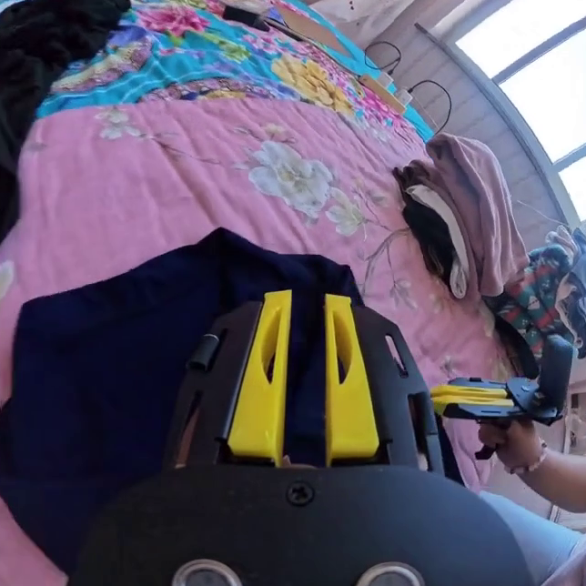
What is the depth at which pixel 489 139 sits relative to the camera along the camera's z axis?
106.9cm

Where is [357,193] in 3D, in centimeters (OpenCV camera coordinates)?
(10.2, -16.1, 38.6)

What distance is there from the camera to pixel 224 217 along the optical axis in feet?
0.831

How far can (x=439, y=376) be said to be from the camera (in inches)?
14.14

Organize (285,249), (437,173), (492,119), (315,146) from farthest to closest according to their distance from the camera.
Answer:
(492,119) → (437,173) → (315,146) → (285,249)

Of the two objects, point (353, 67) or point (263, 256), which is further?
point (353, 67)

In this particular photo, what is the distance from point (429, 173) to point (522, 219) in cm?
129.0

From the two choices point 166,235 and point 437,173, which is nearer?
point 166,235

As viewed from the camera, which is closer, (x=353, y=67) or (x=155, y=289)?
(x=155, y=289)

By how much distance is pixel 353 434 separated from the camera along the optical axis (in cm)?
6.3

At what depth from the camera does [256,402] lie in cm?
7.2

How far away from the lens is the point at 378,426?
64mm

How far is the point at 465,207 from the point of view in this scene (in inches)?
16.31

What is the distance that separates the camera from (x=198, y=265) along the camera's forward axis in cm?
21.7

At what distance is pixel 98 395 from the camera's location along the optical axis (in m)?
0.150

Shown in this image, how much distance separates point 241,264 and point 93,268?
0.439 feet

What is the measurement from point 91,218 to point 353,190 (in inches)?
13.96

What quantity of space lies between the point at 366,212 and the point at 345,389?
0.357m

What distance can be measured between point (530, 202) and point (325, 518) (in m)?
1.817

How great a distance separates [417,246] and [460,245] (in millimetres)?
89

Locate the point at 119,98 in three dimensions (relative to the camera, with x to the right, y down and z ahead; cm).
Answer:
(-23.5, -25.5, 23.5)

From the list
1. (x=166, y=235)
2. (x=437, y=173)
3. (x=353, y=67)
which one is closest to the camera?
(x=166, y=235)

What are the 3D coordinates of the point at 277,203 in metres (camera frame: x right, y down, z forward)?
(-0.020, -0.106, 0.294)
